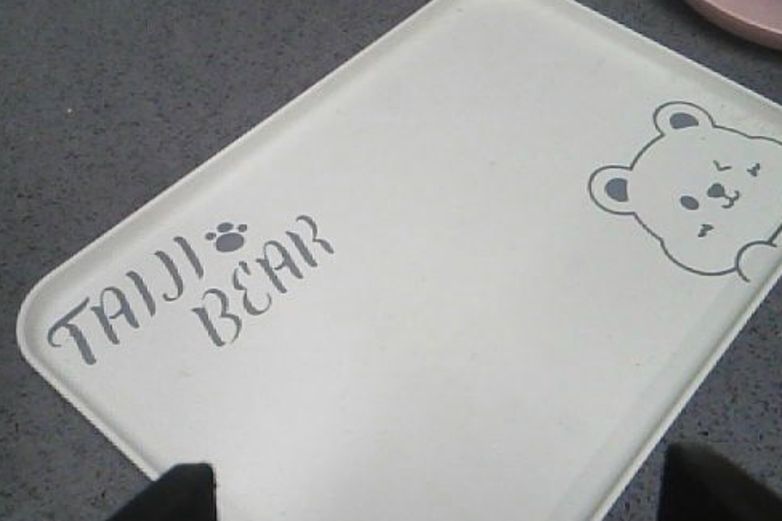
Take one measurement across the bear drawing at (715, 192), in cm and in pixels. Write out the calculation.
Physical size ~ 8.7 cm
Opposite edges: (649, 143), (776, 238)
Size in pixels = sqrt((776 - 649)**2 + (238 - 143)**2) = 159 px
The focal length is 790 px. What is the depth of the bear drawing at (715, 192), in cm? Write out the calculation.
Distance from the camera = focal length * physical size / size in pixels = 790 * 8.7 / 159 = 43.2 cm
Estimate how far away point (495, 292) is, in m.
0.393
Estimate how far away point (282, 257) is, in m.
0.400
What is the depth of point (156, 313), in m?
0.379
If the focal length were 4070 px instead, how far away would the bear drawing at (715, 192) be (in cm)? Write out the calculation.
Distance from the camera = focal length * physical size / size in pixels = 4070 * 8.7 / 159 = 222.7 cm
